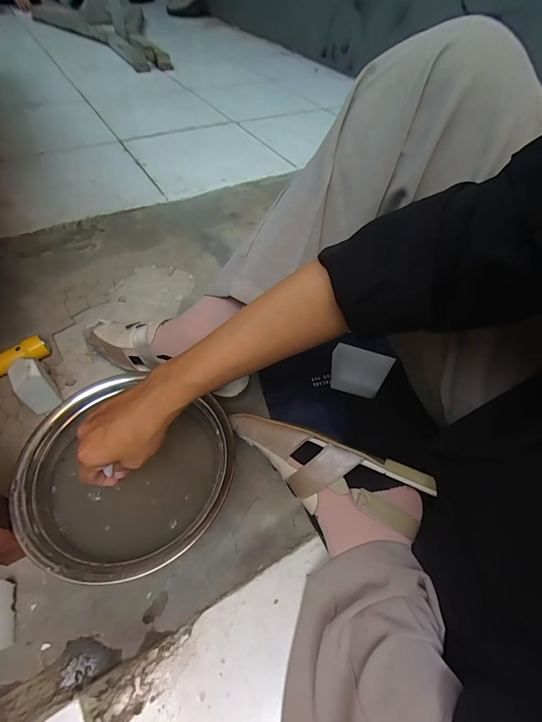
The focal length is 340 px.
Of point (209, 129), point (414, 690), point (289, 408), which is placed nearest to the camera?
point (414, 690)

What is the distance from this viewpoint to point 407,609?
0.310 m

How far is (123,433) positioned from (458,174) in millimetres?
354

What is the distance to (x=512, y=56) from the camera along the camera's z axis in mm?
240

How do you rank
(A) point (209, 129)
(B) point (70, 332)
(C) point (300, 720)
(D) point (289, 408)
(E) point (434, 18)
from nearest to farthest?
(C) point (300, 720), (D) point (289, 408), (B) point (70, 332), (A) point (209, 129), (E) point (434, 18)

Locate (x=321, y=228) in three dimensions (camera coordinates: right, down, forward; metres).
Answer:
(0.050, -0.131, 0.334)

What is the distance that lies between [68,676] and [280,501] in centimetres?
26.1

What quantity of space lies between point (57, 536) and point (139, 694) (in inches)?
6.56

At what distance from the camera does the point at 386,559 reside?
330mm

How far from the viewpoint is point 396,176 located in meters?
0.288

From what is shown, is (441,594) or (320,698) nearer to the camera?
(320,698)

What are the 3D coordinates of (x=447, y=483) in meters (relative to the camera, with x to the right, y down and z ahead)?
(0.195, 0.135, 0.374)

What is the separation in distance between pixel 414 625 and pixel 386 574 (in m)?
0.043

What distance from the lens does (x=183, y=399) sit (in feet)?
0.993

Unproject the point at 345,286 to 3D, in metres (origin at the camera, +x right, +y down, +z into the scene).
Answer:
(0.059, -0.060, 0.270)

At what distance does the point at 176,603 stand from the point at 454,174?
1.598 feet

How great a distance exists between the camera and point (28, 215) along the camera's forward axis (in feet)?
2.467

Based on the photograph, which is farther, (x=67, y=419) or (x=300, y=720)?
(x=67, y=419)

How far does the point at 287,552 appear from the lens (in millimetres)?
396

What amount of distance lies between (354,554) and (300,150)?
3.764 feet

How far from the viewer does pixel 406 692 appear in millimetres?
268

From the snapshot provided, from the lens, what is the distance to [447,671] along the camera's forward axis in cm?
28.2

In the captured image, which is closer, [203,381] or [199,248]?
[203,381]
